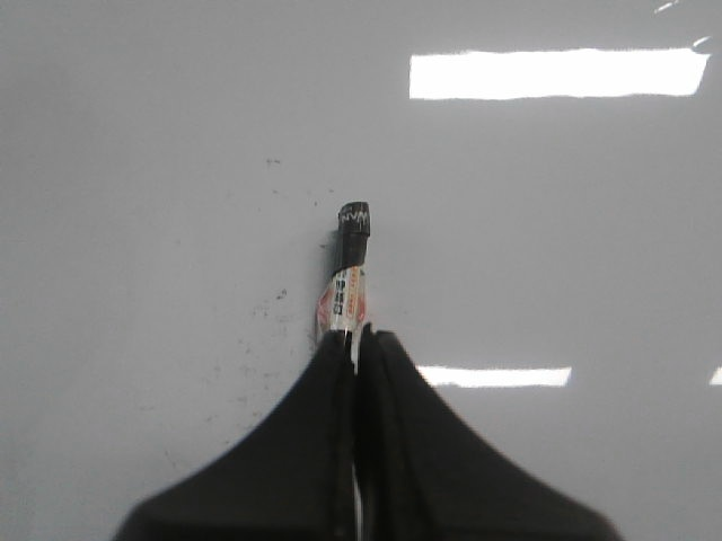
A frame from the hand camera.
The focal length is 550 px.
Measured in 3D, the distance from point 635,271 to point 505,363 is one hundred seven millimetres.
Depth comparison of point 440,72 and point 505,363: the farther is point 440,72.
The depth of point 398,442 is seventy-nine millimetres.
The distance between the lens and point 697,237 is three hundred seventy millimetres.
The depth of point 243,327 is three hundred forty-eight millimetres.
